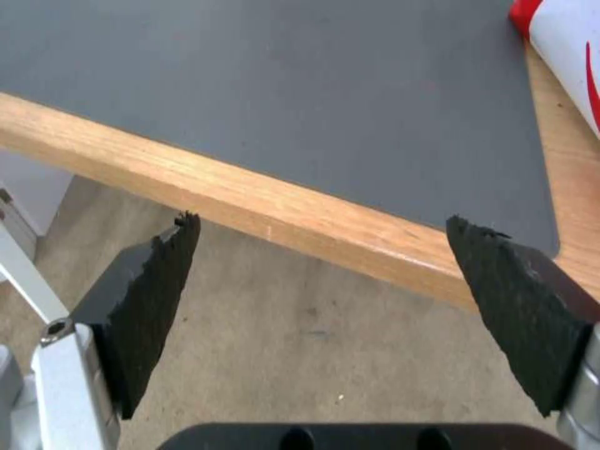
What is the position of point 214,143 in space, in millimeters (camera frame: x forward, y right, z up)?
(276, -78, 56)

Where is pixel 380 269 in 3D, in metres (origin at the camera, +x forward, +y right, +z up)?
(0.234, 0.062, -0.025)

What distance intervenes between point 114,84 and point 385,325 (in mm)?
894

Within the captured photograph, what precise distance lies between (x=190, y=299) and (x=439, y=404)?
82.6 cm

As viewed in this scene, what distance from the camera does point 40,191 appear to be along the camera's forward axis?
3.643 feet

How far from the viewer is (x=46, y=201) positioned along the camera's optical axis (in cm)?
113.4

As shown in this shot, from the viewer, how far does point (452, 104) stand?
295mm

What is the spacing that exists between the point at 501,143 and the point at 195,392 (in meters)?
0.922

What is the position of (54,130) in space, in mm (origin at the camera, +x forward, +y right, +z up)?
(293, -238, 70)

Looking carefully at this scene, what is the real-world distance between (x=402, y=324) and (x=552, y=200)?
0.809 meters

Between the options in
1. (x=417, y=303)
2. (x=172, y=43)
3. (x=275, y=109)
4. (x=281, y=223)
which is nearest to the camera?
(x=281, y=223)

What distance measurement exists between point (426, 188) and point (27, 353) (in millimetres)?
1235

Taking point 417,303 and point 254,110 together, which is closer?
point 254,110

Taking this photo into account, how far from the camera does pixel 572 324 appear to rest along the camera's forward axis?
75 mm

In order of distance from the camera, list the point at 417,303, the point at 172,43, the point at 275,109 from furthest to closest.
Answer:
the point at 417,303 → the point at 172,43 → the point at 275,109

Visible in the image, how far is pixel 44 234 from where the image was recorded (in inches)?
44.32

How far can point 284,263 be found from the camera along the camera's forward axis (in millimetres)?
1113

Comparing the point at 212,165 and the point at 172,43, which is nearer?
the point at 212,165

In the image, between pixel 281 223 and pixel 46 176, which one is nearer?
pixel 281 223

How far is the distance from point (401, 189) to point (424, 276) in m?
0.055

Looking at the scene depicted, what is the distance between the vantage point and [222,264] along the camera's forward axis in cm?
112.0

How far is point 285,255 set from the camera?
1.126 m

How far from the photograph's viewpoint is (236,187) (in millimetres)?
249
